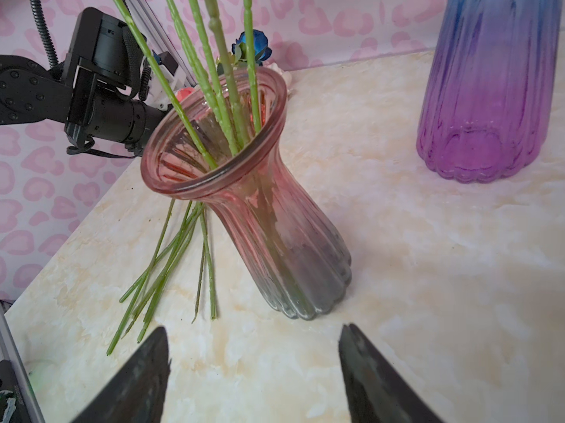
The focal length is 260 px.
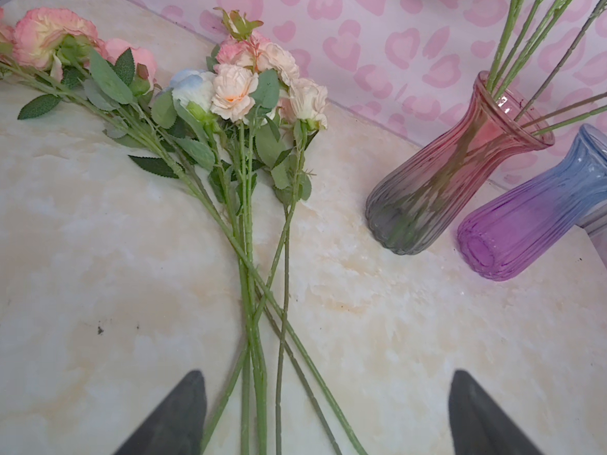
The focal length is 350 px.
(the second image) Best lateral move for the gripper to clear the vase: left.
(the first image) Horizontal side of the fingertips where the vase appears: right
